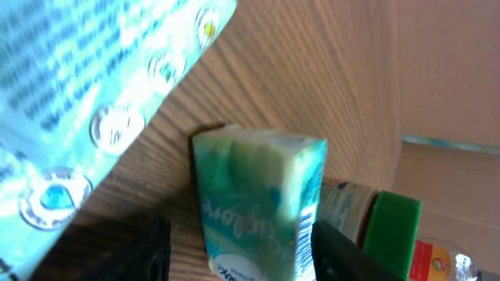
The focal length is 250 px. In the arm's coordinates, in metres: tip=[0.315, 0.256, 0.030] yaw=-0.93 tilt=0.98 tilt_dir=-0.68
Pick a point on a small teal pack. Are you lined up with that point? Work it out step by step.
Small teal pack: pixel (98, 55)
Spot straight below the gripper: (247, 232)
Gap right in the image ≈ -0.041 m
Gap up in the image ≈ 0.060 m
Image right, in the arm's axes = (cos(yaw), sin(yaw)) = (cos(-0.93), sin(-0.93)) = (0.598, -0.802)
Image up, in the arm's axes = (-sin(yaw), cos(yaw)) = (0.802, 0.598)
Move = gap right × image right + gap up × image up = -0.041 × (0.598, -0.802) + 0.060 × (0.802, 0.598) = (0.024, 0.069) m
Target = tip + move = (0.315, 0.256) + (0.024, 0.069) = (0.339, 0.325) m
Distance to move = √(0.024² + 0.069²) = 0.073 m
Lined up (within 0.02 m)? 0.073 ≥ 0.02, so no
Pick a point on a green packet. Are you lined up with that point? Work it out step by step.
Green packet: pixel (261, 166)
Spot straight below the gripper: (247, 232)
Gap right in the image ≈ 0.003 m
Gap up in the image ≈ 0.026 m
Image right, in the arm's axes = (cos(yaw), sin(yaw)) = (cos(-0.93), sin(-0.93)) = (0.598, -0.802)
Image up, in the arm's axes = (-sin(yaw), cos(yaw)) = (0.802, 0.598)
Move = gap right × image right + gap up × image up = 0.003 × (0.598, -0.802) + 0.026 × (0.802, 0.598) = (0.023, 0.013) m
Target = tip + move = (0.315, 0.256) + (0.023, 0.013) = (0.338, 0.269) m
Distance to move = √(0.023² + 0.013²) = 0.026 m
Lined up (within 0.02 m)? 0.026 ≥ 0.02, so no
